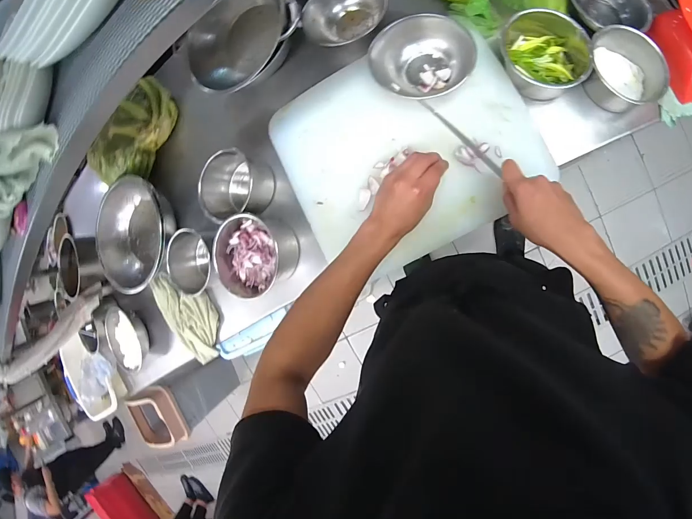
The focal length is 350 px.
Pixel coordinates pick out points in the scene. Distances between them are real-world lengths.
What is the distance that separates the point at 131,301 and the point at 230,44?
672mm

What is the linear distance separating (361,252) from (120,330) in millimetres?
726

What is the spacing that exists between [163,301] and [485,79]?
0.775 meters

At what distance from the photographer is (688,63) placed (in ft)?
1.111

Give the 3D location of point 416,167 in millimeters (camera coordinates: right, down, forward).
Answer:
(87, -119, 434)

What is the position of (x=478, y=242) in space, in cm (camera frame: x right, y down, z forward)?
(51.2, -6.9, 129.9)

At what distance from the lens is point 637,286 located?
29.1cm

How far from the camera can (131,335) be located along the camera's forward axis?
2.421ft

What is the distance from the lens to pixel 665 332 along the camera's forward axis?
0.845 ft

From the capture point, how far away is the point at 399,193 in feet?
1.408

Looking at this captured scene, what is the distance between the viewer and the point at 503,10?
44.5 cm

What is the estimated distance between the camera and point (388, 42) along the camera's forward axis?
0.446 meters

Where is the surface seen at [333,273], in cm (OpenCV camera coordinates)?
(-1.6, 1.7, 43.6)

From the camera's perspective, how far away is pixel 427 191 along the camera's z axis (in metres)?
0.443

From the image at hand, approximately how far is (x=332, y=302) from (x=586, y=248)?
0.988 feet

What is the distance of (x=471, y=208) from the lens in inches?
19.23

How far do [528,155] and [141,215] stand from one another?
78.2cm
